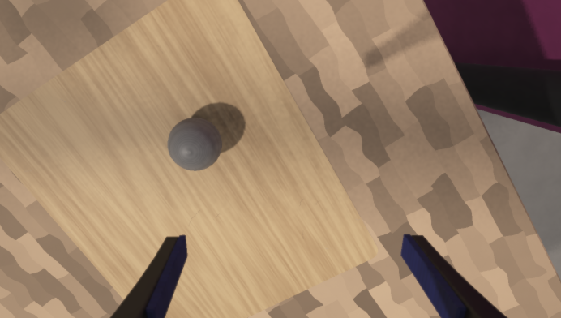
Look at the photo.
1. checking depth order, the point at [30, 312] or the ball located at [194, 143] nearer the camera?
The ball located at [194, 143].
2. Need the farther of the point at [296, 231] and the point at [212, 6] from the camera.
The point at [296, 231].
3. In this picture, how far from the camera is the point at [466, 169]?
Approx. 27.6 cm.
